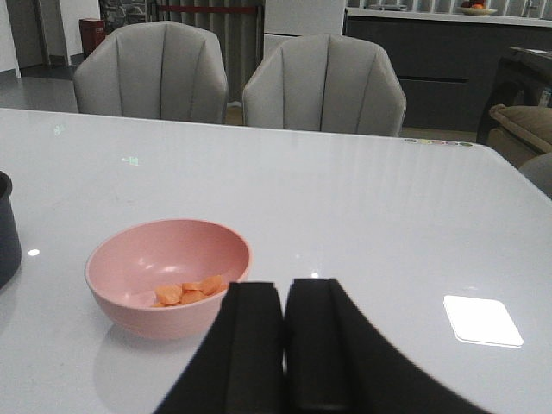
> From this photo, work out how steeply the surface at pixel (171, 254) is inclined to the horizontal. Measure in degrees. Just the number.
65
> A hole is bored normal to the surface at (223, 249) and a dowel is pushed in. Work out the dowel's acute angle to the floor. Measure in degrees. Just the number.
18
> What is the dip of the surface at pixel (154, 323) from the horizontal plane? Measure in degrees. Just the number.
78
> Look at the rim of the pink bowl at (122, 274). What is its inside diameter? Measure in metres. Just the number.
0.13
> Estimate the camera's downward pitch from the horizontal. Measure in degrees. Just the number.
27
